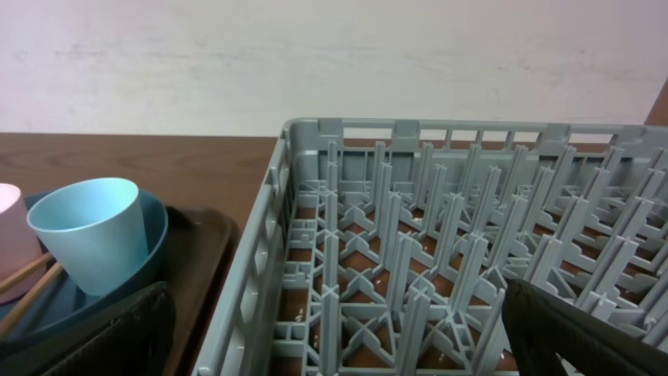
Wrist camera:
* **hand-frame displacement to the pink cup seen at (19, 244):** left by 10.1 inches / down by 3.4 inches / forward by 6.2 inches
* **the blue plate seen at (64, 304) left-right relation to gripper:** left
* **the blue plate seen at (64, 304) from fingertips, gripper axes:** left by 9.0 inches / down by 5.5 inches / forward by 5.7 inches
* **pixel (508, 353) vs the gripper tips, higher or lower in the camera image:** lower
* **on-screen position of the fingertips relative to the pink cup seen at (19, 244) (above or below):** below
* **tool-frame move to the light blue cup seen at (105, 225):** left by 6.7 inches / down by 2.4 inches / forward by 5.7 inches
